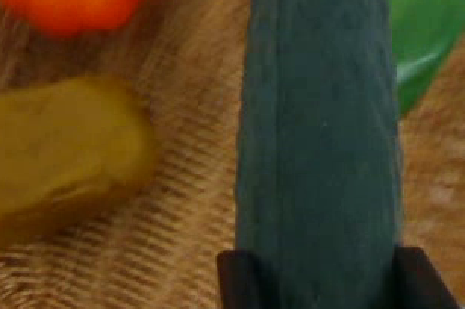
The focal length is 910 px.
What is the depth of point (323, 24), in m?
0.20
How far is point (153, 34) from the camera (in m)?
0.40
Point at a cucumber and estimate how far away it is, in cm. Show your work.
Location: (320, 206)
Endpoints: (239, 140), (397, 135)
Size in pixels = √((397 − 239)² + (140 − 135)²) = 158 px
Physical size ≈ 3.3 cm
Depth = focal length × physical size ÷ size in pixels = 910 × 3.3 ÷ 158 = 19.0 cm
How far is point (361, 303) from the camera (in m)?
0.18
